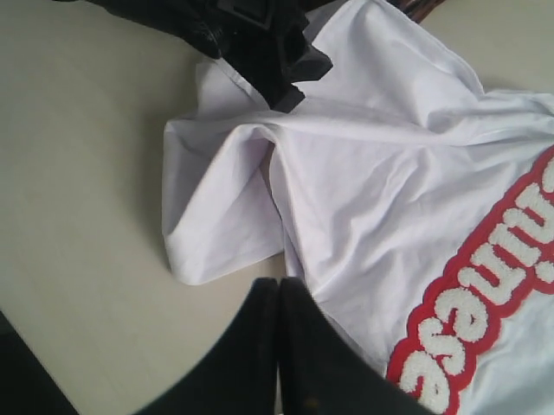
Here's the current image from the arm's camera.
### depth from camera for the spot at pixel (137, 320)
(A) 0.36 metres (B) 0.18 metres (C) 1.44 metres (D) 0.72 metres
(A)

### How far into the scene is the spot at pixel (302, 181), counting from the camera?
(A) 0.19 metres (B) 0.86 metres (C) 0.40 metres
(C)

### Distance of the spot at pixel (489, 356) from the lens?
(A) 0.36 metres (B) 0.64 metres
(A)

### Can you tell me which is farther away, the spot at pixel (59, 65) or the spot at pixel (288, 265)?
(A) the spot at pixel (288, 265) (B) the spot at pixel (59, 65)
(B)

